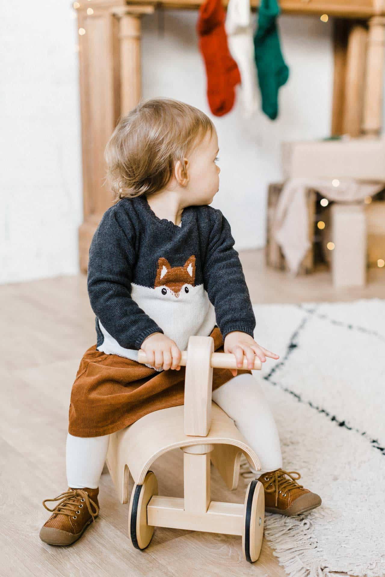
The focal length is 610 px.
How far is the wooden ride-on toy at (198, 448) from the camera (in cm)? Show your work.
Edge pixels: (198, 336), (251, 563)
Real size ≈ 30.1 cm
Size in pixels = √((251 - 198)² + (563 - 336)²) = 233 px
Depth = focal length × real size / size in pixels = 610 × 30.1 / 233 = 78.8 cm
